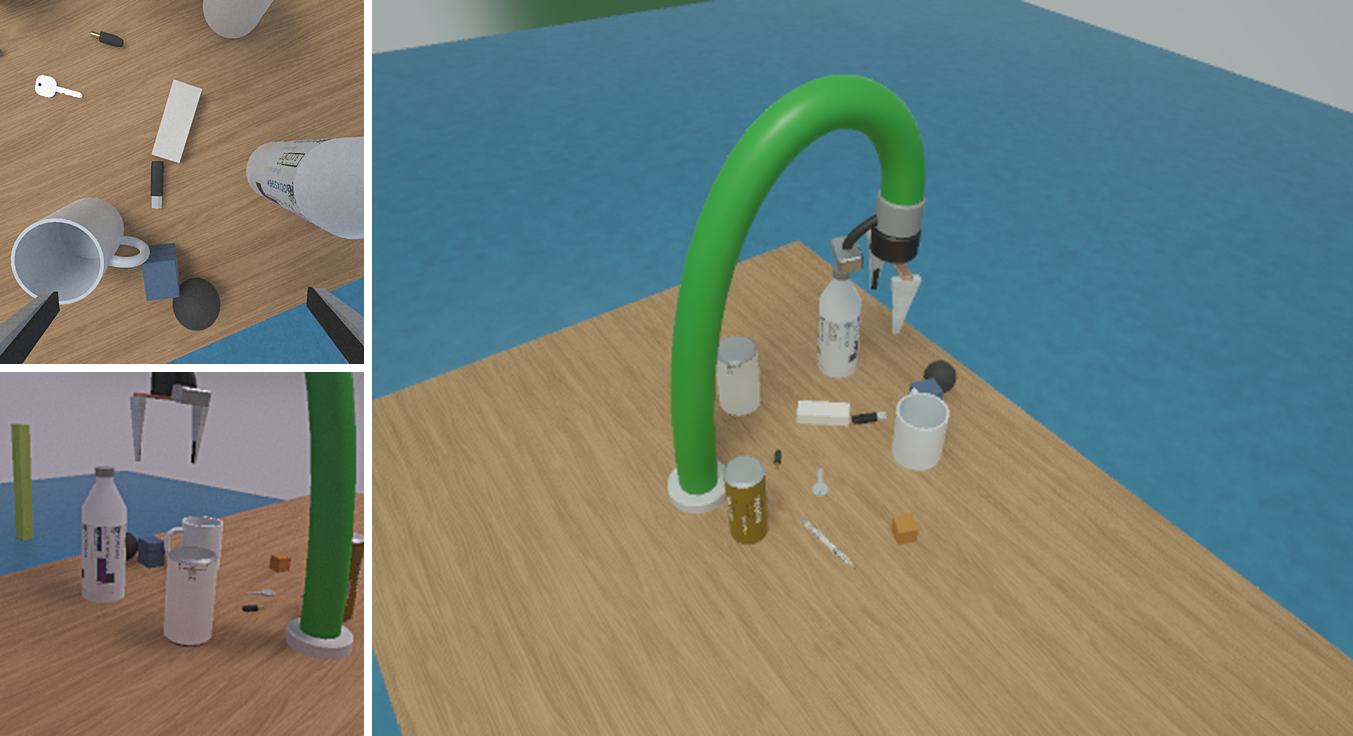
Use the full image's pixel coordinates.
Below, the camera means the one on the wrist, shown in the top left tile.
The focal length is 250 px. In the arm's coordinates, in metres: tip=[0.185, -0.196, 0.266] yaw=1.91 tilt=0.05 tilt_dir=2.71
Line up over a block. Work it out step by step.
Block: at (161, 272)
Where the gripper would land: (176, 197)
Error right in the picture ≈ -0.019 m
Error up in the picture ≈ -0.071 m
Picture right, in the arm's axes = (cos(yaw), sin(yaw)) = (cos(1.91), sin(1.91)) = (-0.333, 0.943)
Picture up, in the arm's axes = (-sin(yaw), cos(yaw)) = (-0.943, -0.333)
Move = error right · picture right + error up · picture up = -0.019 · (-0.333, 0.943) + (-0.071) · (-0.943, -0.333) = (0.073, 0.006) m
Goal = tip + move = (0.185, -0.196) + (0.073, 0.006) = (0.258, -0.190) m
Length of the move = √(0.073² + 0.006²) = 0.073 m
Lined up already (within 0.02 m)? 0.073 ≥ 0.02, so no
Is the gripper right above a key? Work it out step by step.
Key: at (52, 87)
Where the gripper would land: (176, 197)
Error right in the picture ≈ -0.137 m
Error up in the picture ≈ 0.129 m
Picture right, in the arm's axes = (cos(yaw), sin(yaw)) = (cos(1.91), sin(1.91)) = (-0.333, 0.943)
Picture up, in the arm's axes = (-sin(yaw), cos(yaw)) = (-0.943, -0.333)
Move = error right · picture right + error up · picture up = -0.137 · (-0.333, 0.943) + 0.129 · (-0.943, -0.333) = (-0.076, -0.172) m
Goal = tip + move = (0.185, -0.196) + (-0.076, -0.172) = (0.109, -0.368) m
Length of the move = √((-0.076)² + (-0.172)²) = 0.188 m
Lined up (within 0.02 m)? 0.188 ≥ 0.02, so no
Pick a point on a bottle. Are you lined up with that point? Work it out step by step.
Bottle: at (343, 184)
Where the gripper would land: (176, 197)
Error right in the picture ≈ 0.096 m
Error up in the picture ≈ 0.037 m
Picture right, in the arm's axes = (cos(yaw), sin(yaw)) = (cos(1.91), sin(1.91)) = (-0.333, 0.943)
Picture up, in the arm's axes = (-sin(yaw), cos(yaw)) = (-0.943, -0.333)
Move = error right · picture right + error up · picture up = 0.096 · (-0.333, 0.943) + 0.037 · (-0.943, -0.333) = (-0.067, 0.078) m
Goal = tip + move = (0.185, -0.196) + (-0.067, 0.078) = (0.118, -0.118) m
Length of the move = √((-0.067)² + 0.078²) = 0.103 m
Lined up (within 0.02 m)? 0.103 ≥ 0.02, so no
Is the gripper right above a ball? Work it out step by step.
Ball: at (197, 304)
Where the gripper would land: (176, 197)
Error right in the picture ≈ 0.019 m
Error up in the picture ≈ -0.108 m
Picture right, in the arm's axes = (cos(yaw), sin(yaw)) = (cos(1.91), sin(1.91)) = (-0.333, 0.943)
Picture up, in the arm's axes = (-sin(yaw), cos(yaw)) = (-0.943, -0.333)
Move = error right · picture right + error up · picture up = 0.019 · (-0.333, 0.943) + (-0.108) · (-0.943, -0.333) = (0.096, 0.054) m
Goal = tip + move = (0.185, -0.196) + (0.096, 0.054) = (0.281, -0.142) m
Length of the move = √(0.096² + 0.054²) = 0.110 m
Lined up (within 0.02 m)? 0.110 ≥ 0.02, so no
